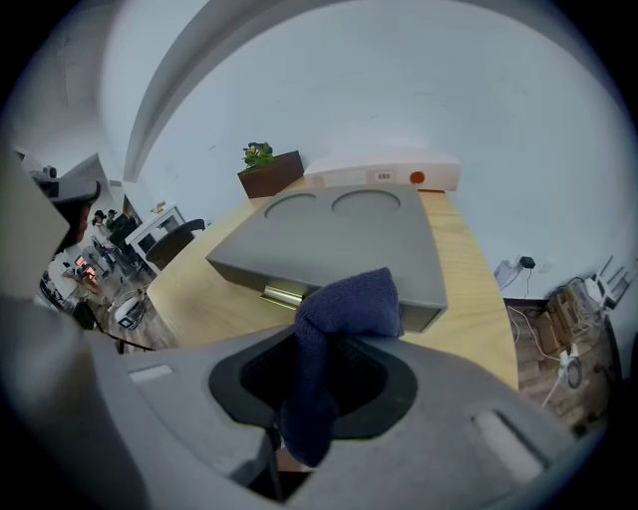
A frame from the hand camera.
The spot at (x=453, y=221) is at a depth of 18 centimeters.
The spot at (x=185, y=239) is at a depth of 84 centimeters.
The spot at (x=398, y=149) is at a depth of 33 centimeters.
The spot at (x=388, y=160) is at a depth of 25 centimeters.
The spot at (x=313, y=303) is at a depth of 10 centimeters.
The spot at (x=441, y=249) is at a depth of 15 centimeters.
